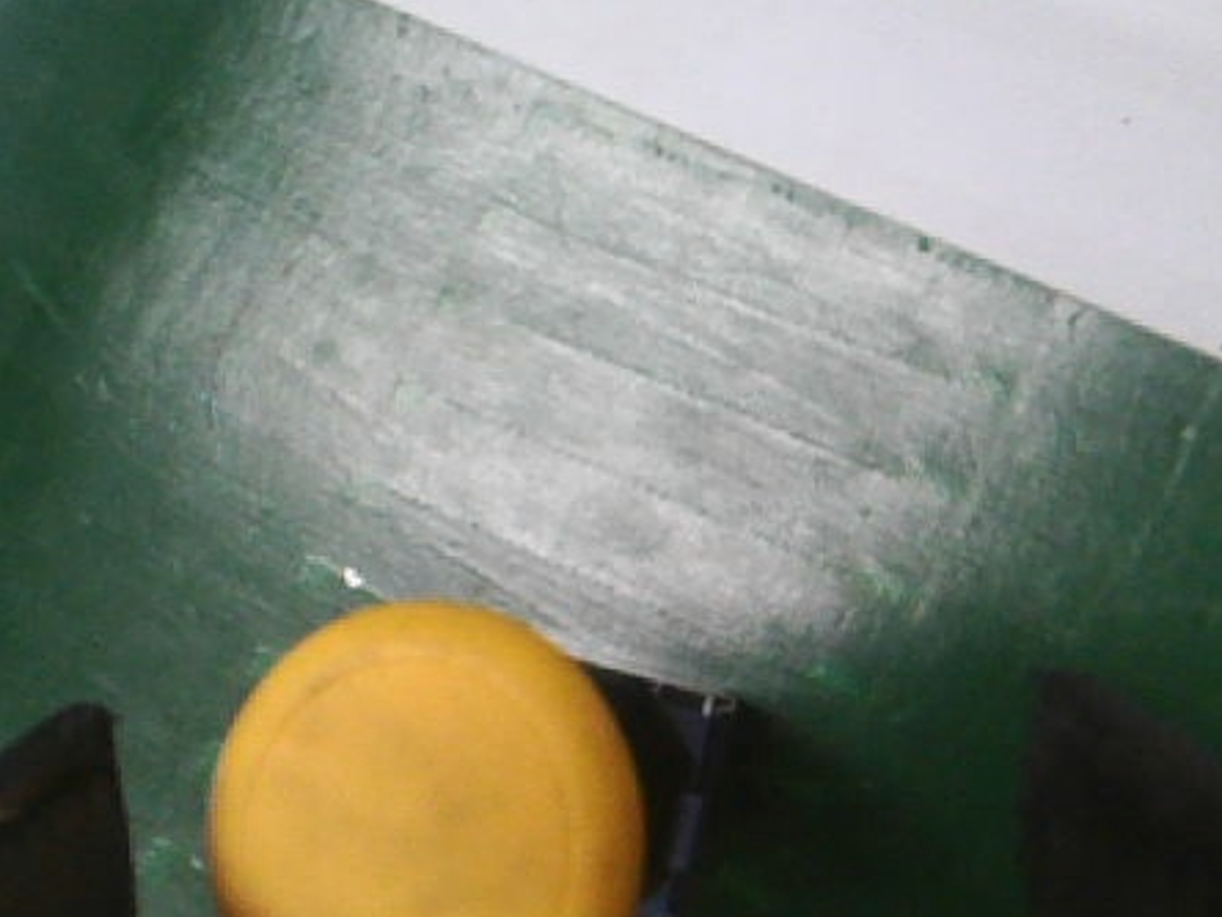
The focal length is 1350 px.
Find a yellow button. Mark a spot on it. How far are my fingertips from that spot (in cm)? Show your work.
Where the fingertips would meet: at (596, 797), depth ≈ 11.7 cm
Yellow button: at (425, 816), depth ≈ 10.2 cm
Forward = object depth - fingertip depth = 10.2 - 11.7 = -1.5 cm
Right of the fingertips ≈ -1.3 cm
Down from the fingertips ≈ -0.2 cm
Distance = sqrt(forward^2 + right^2 + down^2) = sqrt((-1.5)^2 + (-1.3)^2 + (-0.2)^2) = 2.0 cm
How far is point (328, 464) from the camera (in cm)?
20.0
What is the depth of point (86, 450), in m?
0.209
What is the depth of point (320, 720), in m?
0.106
